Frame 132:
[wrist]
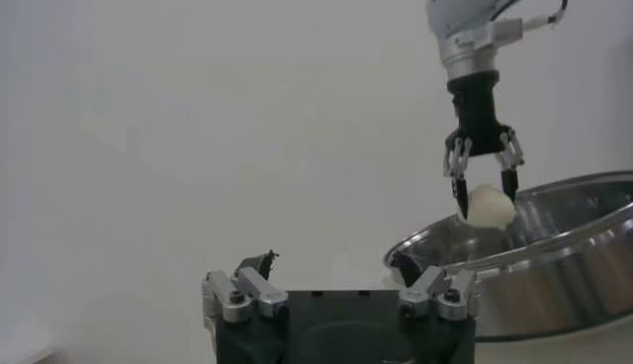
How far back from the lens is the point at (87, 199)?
636 millimetres.
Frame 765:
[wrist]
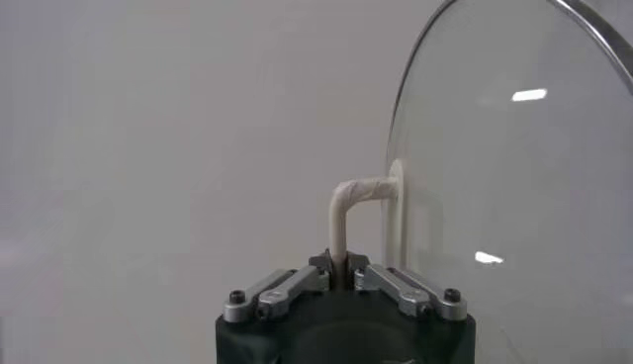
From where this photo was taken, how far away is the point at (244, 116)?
549 millimetres.
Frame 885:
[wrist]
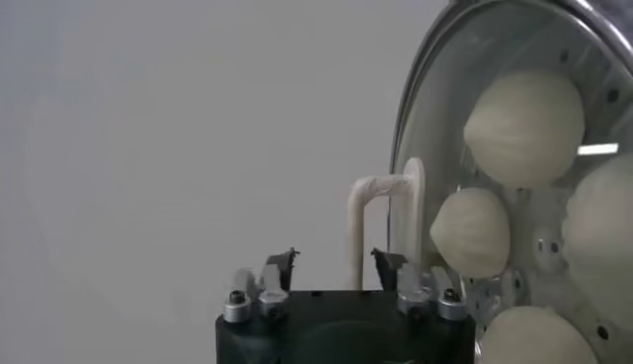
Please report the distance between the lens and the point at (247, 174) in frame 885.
498 millimetres.
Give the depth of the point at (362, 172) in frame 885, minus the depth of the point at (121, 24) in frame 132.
-123 millimetres.
